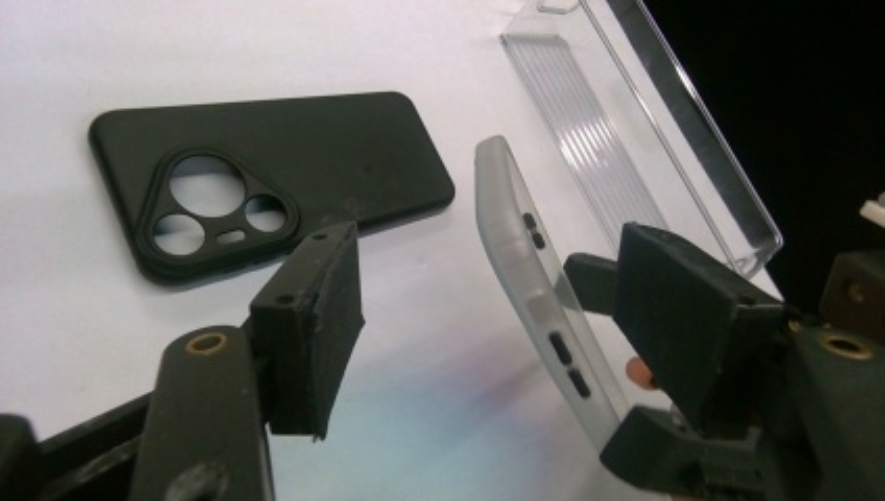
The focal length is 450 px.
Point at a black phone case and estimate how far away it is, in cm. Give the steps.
Location: (332, 153)
Endpoints: (115, 207), (420, 120)
Size in the image = √((420 − 115)² + (207 − 120)²) = 317 px
Actual size ≈ 16.2 cm
Distance = focal length × actual size / size in the image = 450 × 16.2 / 317 = 23.0 cm
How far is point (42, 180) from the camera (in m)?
0.169
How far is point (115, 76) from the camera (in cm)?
19.8
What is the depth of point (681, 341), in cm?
8.3
